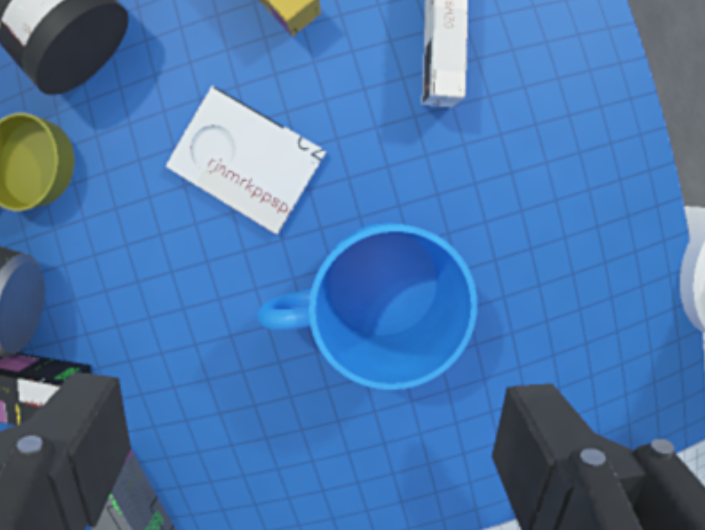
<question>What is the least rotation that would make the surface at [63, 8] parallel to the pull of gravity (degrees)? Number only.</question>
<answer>67</answer>
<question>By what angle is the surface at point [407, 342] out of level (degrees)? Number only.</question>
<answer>85</answer>
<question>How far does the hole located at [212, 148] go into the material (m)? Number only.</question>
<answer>0.004</answer>
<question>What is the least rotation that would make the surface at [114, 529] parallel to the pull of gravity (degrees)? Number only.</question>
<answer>90</answer>
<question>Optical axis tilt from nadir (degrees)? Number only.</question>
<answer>8</answer>
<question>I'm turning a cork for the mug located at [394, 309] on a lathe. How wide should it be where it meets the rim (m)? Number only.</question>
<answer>0.072</answer>
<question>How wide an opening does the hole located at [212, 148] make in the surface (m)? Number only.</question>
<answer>0.028</answer>
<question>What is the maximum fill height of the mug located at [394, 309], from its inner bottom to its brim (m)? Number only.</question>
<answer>0.070</answer>
